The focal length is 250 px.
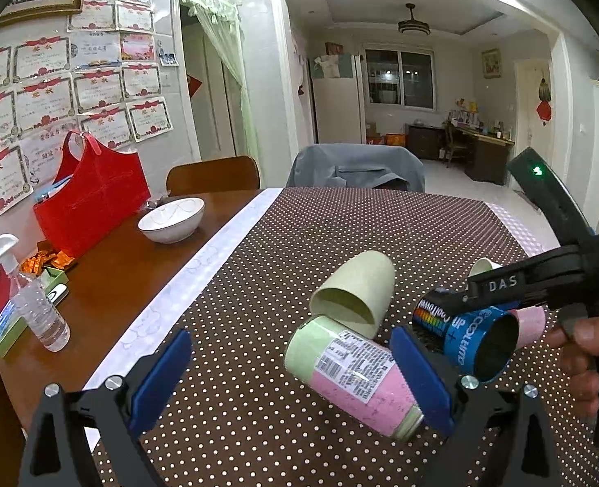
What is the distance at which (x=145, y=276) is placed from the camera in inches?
16.43

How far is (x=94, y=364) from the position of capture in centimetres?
23.6

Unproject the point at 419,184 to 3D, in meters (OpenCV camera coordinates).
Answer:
(0.437, -0.220, 0.832)

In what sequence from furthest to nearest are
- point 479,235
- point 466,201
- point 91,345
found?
point 466,201
point 479,235
point 91,345

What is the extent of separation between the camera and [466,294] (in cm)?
17.8

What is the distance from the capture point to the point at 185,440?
0.557ft

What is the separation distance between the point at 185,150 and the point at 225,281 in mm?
1232

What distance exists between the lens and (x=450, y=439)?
0.042m

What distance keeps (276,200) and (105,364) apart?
55.0cm

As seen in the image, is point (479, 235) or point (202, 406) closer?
point (202, 406)

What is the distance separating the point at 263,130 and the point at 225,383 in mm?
2280

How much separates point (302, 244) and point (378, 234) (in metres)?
0.148

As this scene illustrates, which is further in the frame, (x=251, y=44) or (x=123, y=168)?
(x=251, y=44)

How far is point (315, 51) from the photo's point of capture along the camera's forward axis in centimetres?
303.6

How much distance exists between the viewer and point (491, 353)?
0.498 feet

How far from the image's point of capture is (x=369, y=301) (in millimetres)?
227

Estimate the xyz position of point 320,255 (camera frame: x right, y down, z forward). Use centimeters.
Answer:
(3.6, 2.0, 42.7)

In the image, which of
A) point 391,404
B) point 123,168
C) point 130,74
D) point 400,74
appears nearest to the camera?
point 391,404

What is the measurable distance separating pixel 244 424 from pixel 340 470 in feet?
0.330

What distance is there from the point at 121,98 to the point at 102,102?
0.386 ft

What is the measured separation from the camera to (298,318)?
1.013ft

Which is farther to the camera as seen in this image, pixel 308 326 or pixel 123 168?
pixel 123 168

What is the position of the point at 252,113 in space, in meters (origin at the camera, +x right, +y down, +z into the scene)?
(-0.422, -1.205, 2.078)
